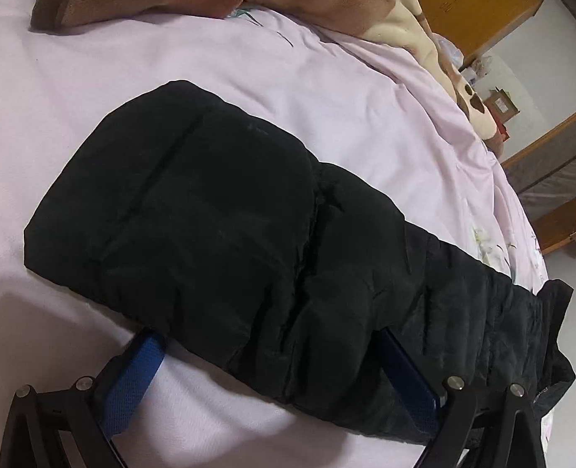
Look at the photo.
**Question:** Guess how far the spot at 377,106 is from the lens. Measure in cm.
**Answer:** Estimated at 24.4 centimeters.

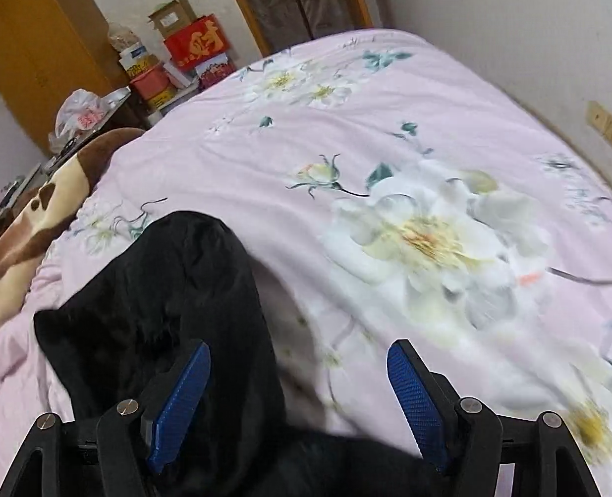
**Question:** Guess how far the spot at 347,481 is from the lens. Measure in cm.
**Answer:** Estimated at 15.1 centimeters.

